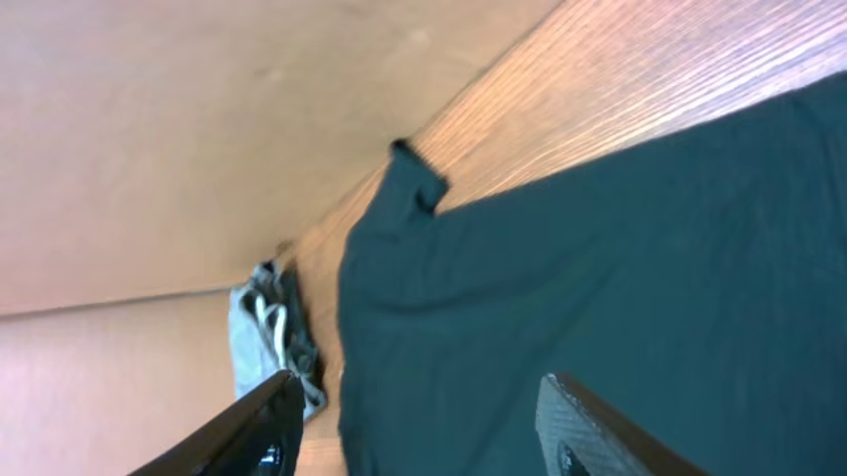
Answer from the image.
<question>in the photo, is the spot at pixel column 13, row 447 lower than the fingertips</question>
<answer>Yes.</answer>
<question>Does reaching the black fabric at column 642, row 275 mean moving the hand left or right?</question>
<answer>Confirmed: right.</answer>
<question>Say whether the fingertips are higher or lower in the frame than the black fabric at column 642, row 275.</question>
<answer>In the frame, the fingertips appear lower than the black fabric at column 642, row 275.</answer>
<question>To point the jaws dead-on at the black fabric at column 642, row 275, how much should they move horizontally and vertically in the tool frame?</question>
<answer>Go 18.1 centimeters to the right and 10.4 centimeters down.</answer>
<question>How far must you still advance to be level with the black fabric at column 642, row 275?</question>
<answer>23.6 centimeters.</answer>
